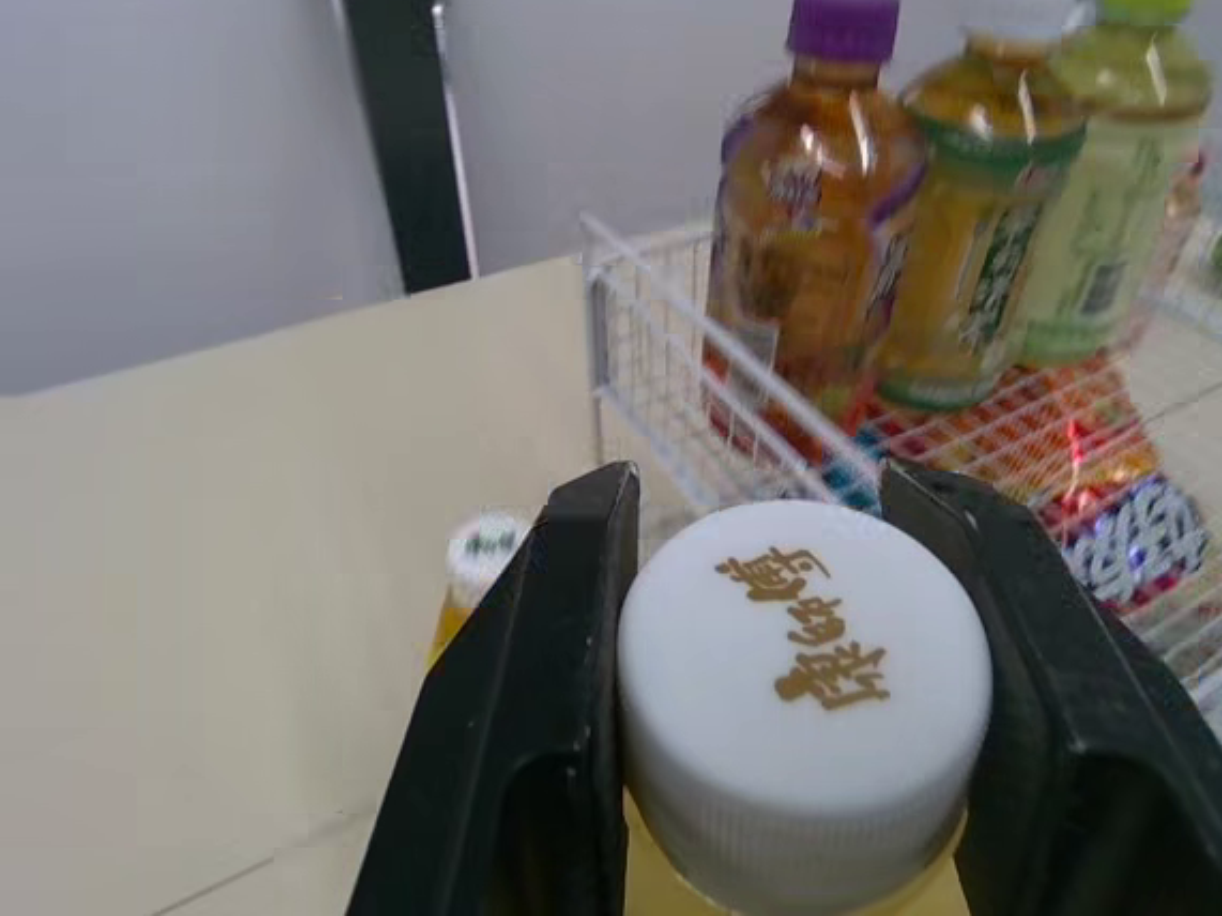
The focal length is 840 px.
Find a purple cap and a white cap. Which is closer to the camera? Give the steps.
Purple cap: at (844, 22), depth: about 22.2 cm
White cap: at (805, 653), depth: about 6.9 cm
Comparison: 6.9 < 22.2
Closer: white cap
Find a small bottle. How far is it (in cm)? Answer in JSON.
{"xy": [1000, 125], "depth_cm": 24.4}
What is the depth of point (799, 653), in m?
0.069
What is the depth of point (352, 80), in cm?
68.1
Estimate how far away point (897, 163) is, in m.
0.234
